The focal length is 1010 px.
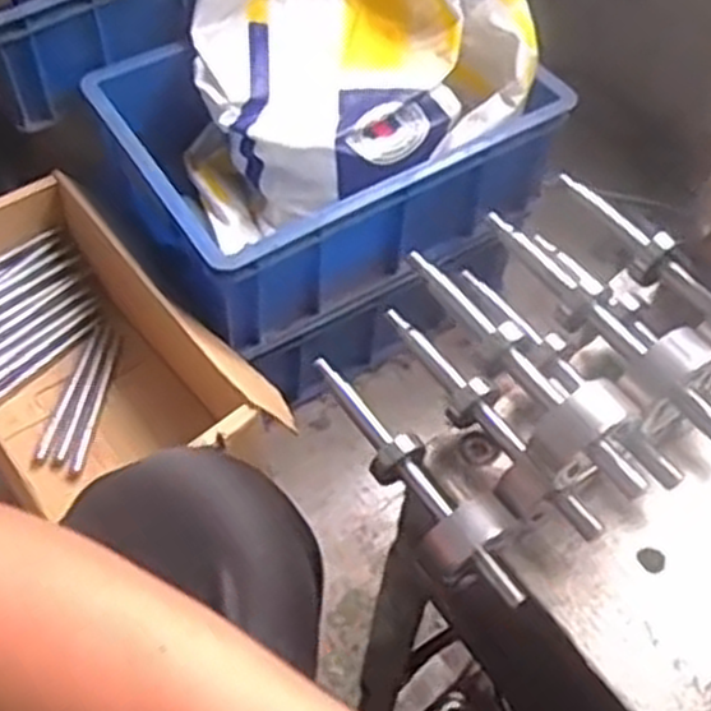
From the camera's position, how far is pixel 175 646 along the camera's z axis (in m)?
0.364

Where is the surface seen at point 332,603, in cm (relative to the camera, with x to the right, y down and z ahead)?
(-2.4, 22.9, 96.5)

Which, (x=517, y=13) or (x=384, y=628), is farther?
(x=517, y=13)

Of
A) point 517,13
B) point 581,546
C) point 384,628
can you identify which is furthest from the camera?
point 517,13

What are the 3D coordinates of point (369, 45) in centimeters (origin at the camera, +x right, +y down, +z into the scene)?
(1.3, -30.8, 99.1)

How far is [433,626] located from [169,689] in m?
0.632

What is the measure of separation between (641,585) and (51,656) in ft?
1.019

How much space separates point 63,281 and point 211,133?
0.724 ft

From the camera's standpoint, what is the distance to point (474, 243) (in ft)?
3.430

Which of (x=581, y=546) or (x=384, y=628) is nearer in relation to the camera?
(x=581, y=546)

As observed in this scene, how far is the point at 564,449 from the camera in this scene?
46.5cm

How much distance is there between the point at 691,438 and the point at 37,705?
15.03 inches

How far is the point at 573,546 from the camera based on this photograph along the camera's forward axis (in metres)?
0.539

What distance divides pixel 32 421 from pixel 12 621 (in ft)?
1.997

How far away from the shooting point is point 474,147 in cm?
92.7

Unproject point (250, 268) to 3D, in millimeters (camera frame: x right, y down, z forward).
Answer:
(-90, -75, 854)

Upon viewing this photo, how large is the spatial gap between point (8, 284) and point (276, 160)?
0.295m

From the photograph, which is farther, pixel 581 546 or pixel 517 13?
pixel 517 13

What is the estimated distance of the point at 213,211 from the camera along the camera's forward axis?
38.58 inches

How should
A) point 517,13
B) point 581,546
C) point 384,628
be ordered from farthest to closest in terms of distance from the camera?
point 517,13
point 384,628
point 581,546

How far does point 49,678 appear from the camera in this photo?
1.127 feet

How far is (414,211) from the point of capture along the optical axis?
93.6cm

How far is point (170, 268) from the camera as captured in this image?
92.3cm
